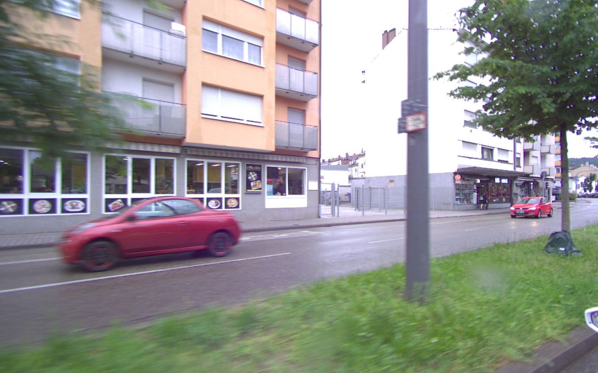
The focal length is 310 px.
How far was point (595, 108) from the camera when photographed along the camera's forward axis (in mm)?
5649

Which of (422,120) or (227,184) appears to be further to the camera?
(227,184)

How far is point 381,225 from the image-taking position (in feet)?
49.6

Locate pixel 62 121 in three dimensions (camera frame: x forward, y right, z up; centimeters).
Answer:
(222, -169, 45)

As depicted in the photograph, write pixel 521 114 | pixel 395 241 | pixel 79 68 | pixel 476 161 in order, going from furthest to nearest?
pixel 476 161 → pixel 395 241 → pixel 521 114 → pixel 79 68

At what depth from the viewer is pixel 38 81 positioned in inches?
69.5

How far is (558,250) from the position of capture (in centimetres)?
636

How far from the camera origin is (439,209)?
27940 millimetres

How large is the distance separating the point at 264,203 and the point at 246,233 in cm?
937

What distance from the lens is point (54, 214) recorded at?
1177cm

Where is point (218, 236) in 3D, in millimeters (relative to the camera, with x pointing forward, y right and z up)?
(7315, -1914, -1130)

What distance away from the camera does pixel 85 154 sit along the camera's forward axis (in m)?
2.31

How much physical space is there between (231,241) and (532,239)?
7684 mm

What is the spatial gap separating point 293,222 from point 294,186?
17.7 ft

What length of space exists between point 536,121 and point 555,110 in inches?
18.6

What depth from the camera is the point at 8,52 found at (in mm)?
1804

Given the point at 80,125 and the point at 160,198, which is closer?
the point at 80,125

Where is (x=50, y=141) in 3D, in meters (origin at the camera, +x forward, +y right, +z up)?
(1.96, -1.57, 0.27)

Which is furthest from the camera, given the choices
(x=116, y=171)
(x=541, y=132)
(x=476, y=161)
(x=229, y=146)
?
(x=476, y=161)

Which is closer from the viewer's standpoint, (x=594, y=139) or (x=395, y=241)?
(x=395, y=241)

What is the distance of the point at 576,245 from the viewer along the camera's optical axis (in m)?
6.95

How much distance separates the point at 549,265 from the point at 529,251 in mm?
1226

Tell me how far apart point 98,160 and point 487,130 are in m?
9.02
